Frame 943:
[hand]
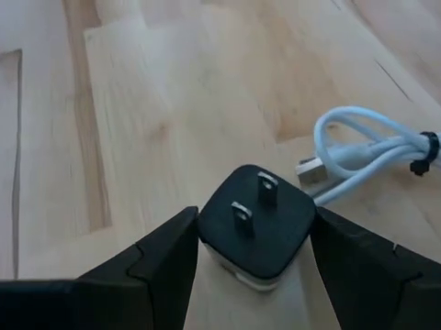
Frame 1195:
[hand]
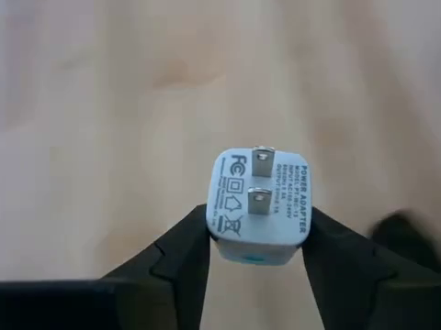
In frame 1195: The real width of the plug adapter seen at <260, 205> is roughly 1.2 inches.
